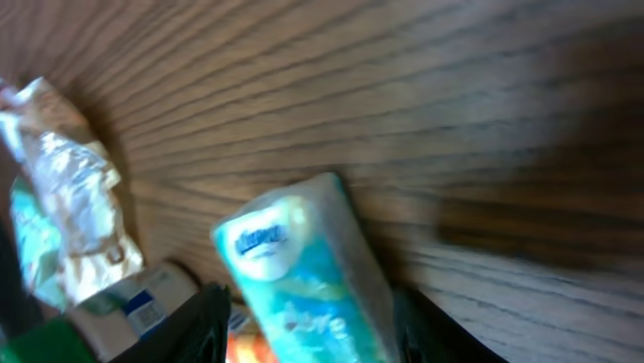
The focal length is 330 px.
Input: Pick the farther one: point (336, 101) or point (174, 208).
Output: point (174, 208)
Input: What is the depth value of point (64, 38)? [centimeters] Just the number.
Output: 20.1
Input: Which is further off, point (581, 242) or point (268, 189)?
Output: point (268, 189)
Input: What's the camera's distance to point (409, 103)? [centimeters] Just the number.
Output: 9.9
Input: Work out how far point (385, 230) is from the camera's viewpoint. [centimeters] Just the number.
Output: 11.7
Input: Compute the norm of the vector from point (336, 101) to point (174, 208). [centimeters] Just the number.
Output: 12.7
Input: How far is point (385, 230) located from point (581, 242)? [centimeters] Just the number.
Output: 5.5
